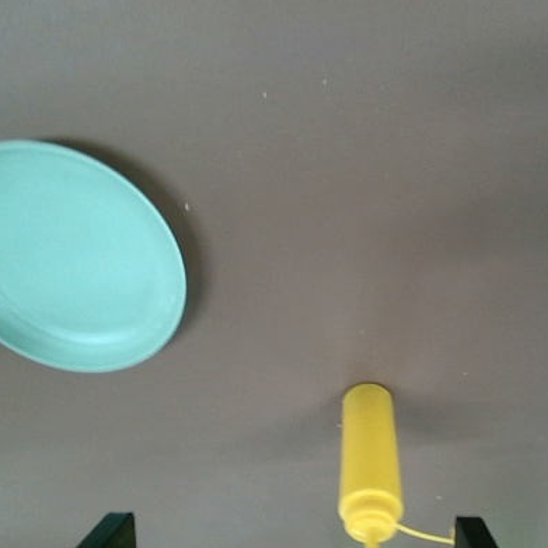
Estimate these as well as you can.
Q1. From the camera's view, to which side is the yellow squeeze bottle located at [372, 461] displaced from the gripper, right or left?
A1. right

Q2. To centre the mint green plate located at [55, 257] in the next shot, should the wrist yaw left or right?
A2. left

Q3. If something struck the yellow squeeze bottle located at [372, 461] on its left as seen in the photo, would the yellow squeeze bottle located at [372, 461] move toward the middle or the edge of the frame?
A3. the edge

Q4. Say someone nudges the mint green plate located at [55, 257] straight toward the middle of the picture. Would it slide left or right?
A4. right

